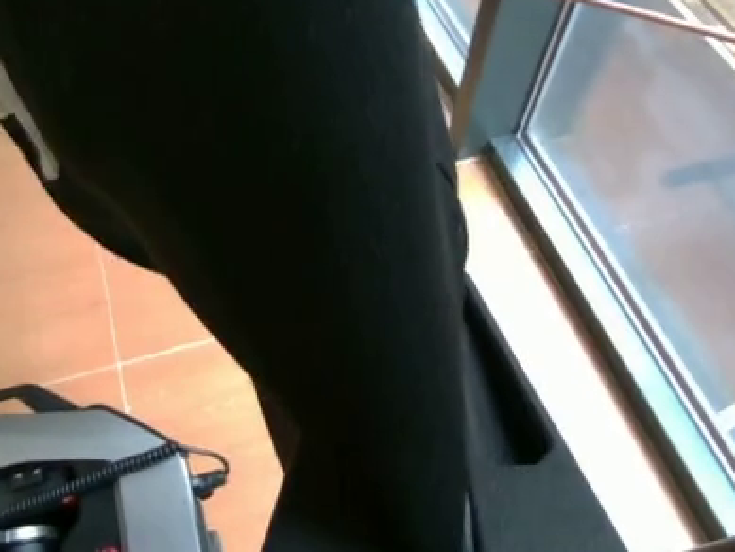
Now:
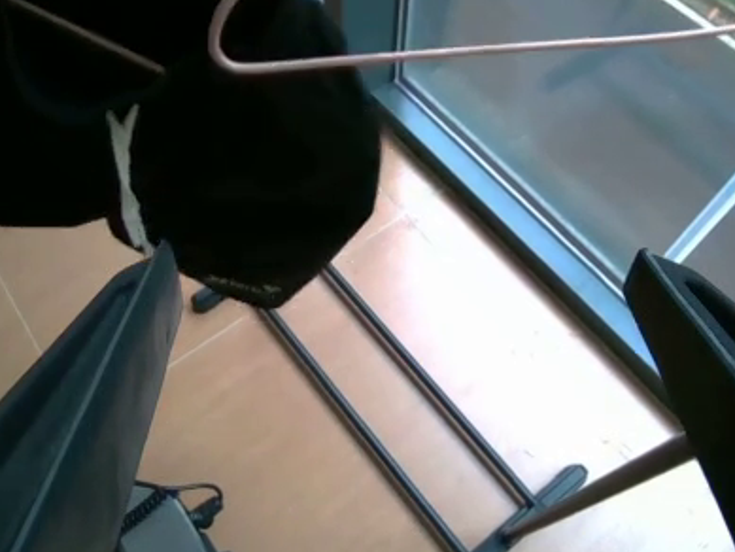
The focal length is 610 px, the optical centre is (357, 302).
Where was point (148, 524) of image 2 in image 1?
[151, 473]
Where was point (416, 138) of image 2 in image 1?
[521, 195]
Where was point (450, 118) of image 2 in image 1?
[561, 186]
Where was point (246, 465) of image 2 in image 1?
[260, 456]
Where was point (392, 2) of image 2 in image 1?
[535, 61]
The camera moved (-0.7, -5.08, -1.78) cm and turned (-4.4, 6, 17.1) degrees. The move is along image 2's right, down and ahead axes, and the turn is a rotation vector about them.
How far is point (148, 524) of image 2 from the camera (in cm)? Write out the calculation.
Same point in image 1: (151, 473)
Lens distortion: small
With the camera's turn undone = (151, 473) rotated by (4.4, -6, -17.1) degrees = (138, 492)
Shift in y = 492 - 524 = -32 px
Pixels from centre = 492 - 302 = 190 px
Depth = (focal length * move down - pixels from centre * move ahead) / shift = (610 * (-5.08) - 190 * (-1.78)) / (-32) = (-3098.8 - (-338.2)) / (-32) = -2760.6 / (-32) = 86.3 cm
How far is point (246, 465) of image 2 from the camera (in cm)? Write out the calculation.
Same point in image 1: (260, 456)
Lens distortion: small
With the camera's turn undone = (260, 456) rotated by (4.4, -6, -17.1) degrees = (240, 441)
Shift in y = 441 - 465 = -24 px
Pixels from centre = 441 - 302 = 139 px
Depth = (focal length * move down - pixels from centre * move ahead) / shift = (610 * (-5.08) - 139 * (-1.78)) / (-24) = (-3098.8 - (-247.42)) / (-24) = -2851.38 / (-24) = 118.8 cm
